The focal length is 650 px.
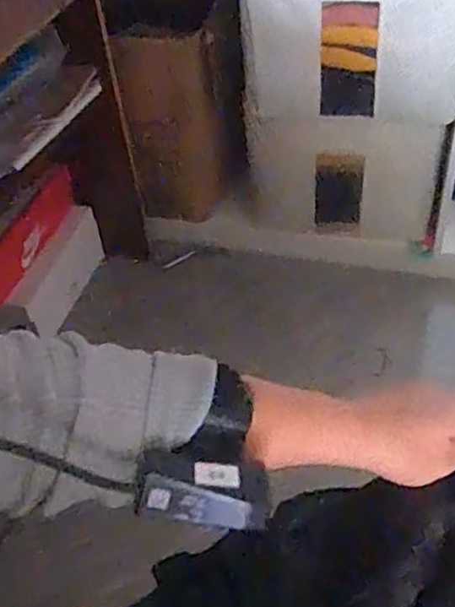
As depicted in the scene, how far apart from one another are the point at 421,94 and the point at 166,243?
0.675 m

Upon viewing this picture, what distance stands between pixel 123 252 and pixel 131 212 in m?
0.102

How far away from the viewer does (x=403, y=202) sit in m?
1.332

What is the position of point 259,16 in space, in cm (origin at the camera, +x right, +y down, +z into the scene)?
(5.6, -50.2, 107.8)

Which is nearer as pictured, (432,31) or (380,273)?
(432,31)

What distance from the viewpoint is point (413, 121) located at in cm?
117.4

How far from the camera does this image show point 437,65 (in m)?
1.087

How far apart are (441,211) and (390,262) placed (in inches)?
7.00

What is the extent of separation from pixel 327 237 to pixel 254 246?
17.2cm

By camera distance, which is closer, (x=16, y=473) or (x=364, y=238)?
(x=16, y=473)

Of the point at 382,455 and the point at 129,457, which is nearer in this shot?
the point at 129,457

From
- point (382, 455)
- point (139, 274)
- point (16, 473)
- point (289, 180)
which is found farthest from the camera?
point (139, 274)

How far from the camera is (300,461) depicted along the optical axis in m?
0.419

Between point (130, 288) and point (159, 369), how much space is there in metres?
1.181

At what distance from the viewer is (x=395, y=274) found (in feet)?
4.784

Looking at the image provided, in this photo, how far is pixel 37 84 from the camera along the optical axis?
1071 mm

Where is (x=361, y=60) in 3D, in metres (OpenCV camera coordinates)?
(0.240, -0.434, 1.104)

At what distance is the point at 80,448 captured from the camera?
35.7 cm

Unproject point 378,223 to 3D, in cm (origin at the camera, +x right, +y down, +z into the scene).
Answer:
(32.9, -17.5, 138.3)

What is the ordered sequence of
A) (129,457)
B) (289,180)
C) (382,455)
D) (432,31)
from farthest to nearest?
1. (289,180)
2. (432,31)
3. (382,455)
4. (129,457)

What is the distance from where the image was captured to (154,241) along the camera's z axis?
152.2 centimetres

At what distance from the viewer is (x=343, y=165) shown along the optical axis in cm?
128.4

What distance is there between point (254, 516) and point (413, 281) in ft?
3.829
